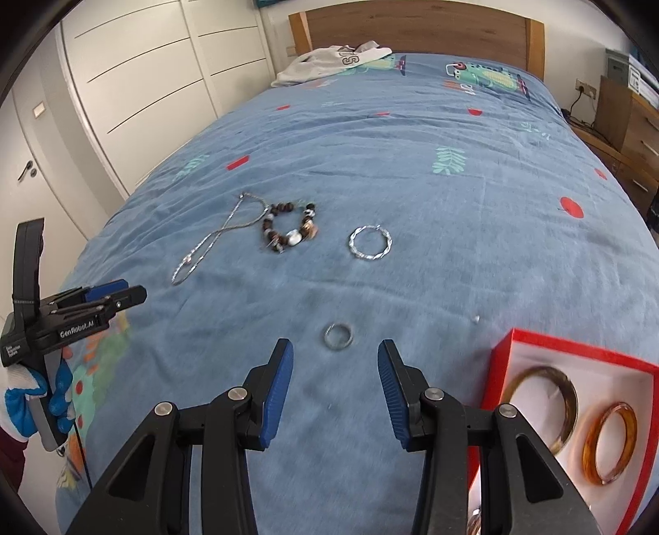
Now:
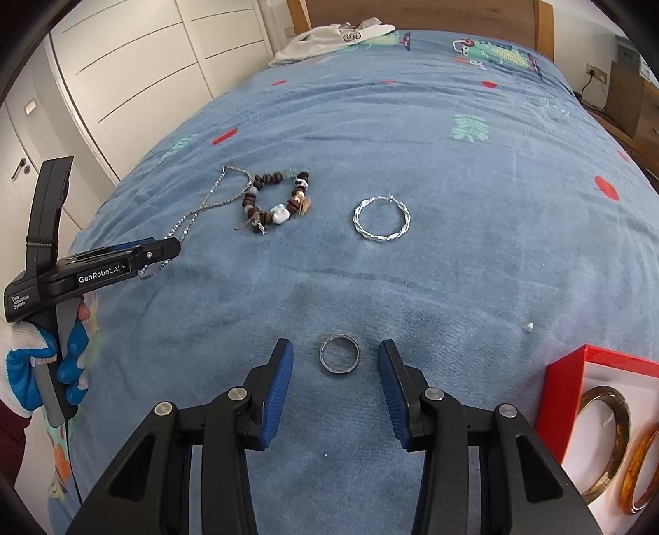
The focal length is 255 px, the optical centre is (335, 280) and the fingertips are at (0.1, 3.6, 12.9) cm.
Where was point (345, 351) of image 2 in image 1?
[343, 333]
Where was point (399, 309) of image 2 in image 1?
[380, 305]
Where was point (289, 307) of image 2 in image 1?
[303, 305]
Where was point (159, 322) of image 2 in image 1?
[192, 319]
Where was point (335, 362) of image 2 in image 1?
[335, 340]
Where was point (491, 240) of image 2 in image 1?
[452, 258]
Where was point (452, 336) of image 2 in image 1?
[418, 323]
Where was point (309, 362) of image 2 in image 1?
[316, 342]
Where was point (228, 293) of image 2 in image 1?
[255, 295]
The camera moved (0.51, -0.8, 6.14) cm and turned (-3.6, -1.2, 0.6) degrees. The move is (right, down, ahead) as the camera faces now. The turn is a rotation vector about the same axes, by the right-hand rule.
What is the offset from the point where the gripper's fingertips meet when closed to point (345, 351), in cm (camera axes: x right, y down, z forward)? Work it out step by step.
Match in image 1: (343, 333)
Lens distortion: small
Without the rotation = (343, 333) rotated by (3.6, 1.2, -0.6) degrees = (349, 316)
Disparity in y = 316 - 351 = -35 px
Pixels from centre = 316 - 280 = 36 px
Depth = (focal length * move down - pixels from centre * move ahead) / disparity = (255 * (-0.8) - 36 * 6.14) / (-35) = (-204 - 221.04) / (-35) = -425.04 / (-35) = 12.1 cm
Right of the camera = (x - centre x) * depth / focal length = (345 - 335) * 12.1 / 255 = 0.5 cm
Down from the camera = (y - centre y) * depth / focal length = (351 - 280) * 12.1 / 255 = 3.4 cm
From the fingertips = (right, down, depth) - fingertips = (0.5, 3.4, 12.1) - (0.1, 3.6, 12.9) = (0.4, -0.2, -0.8) cm
Would the fingertips close on that exact spot? yes
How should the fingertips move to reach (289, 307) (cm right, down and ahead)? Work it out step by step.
Match in image 1: (303, 305)
Lens distortion: small
Without the rotation = (303, 305) rotated by (3.6, 1.2, -0.6) degrees = (309, 289)
Disparity in x = 309 - 289 = 20 px
Pixels from centre = 309 - 335 = -26 px
Depth = (focal length * move right - pixels from centre * move ahead) / disparity = (255 * 0.51 - (-26) * 6.14) / 20 = (130.05 - (-159.64)) / 20 = 289.69 / 20 = 14.5 cm
Right of the camera = (x - centre x) * depth / focal length = (289 - 335) * 14.5 / 255 = -2.6 cm
Down from the camera = (y - centre y) * depth / focal length = (307 - 280) * 14.5 / 255 = 1.5 cm
From the fingertips = (right, down, depth) - fingertips = (-2.6, 1.5, 14.5) - (0.1, 3.6, 12.9) = (-2.7, -2.1, 1.6) cm
Would the fingertips close on that exact spot? no
